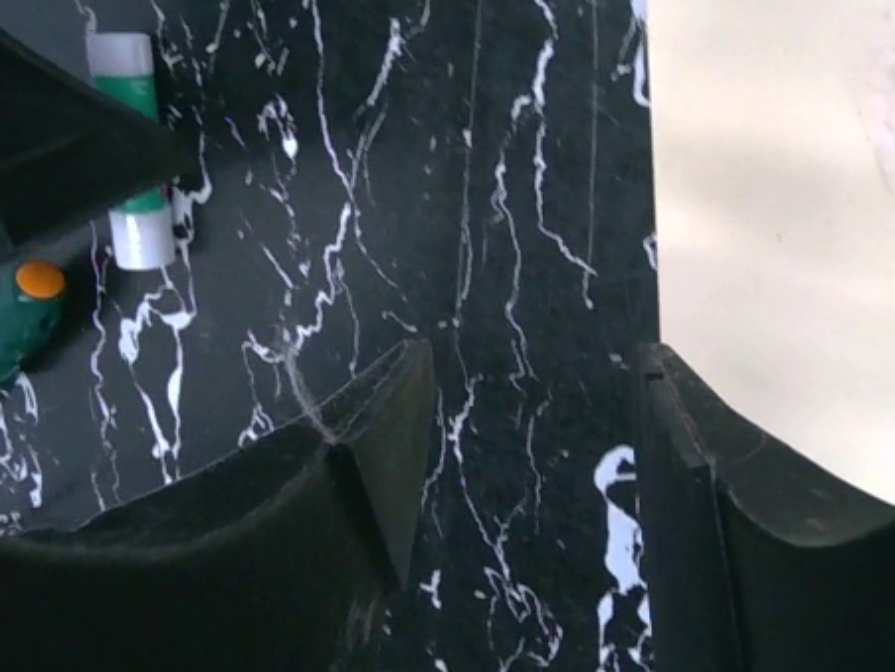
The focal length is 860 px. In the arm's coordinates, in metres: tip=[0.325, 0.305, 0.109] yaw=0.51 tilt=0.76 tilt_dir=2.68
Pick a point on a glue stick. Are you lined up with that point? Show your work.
Glue stick: at (117, 52)
Going straight down, the gripper lands at: (699, 246)
Gap right in the picture ≈ -0.201 m
Gap up in the picture ≈ 0.048 m
Picture right, in the arm's axes = (cos(yaw), sin(yaw)) = (cos(0.51), sin(0.51)) = (0.873, 0.488)
Picture up, in the arm's axes = (-sin(yaw), cos(yaw)) = (-0.488, 0.873)
Move = gap right × picture right + gap up × picture up = -0.201 × (0.873, 0.488) + 0.048 × (-0.488, 0.873) = (-0.199, -0.056) m
Target = tip + move = (0.325, 0.305) + (-0.199, -0.056) = (0.126, 0.249) m
Length of the move = √((-0.199)² + (-0.056)²) = 0.207 m
Lined up (within 0.02 m)? 0.207 ≥ 0.02, so no
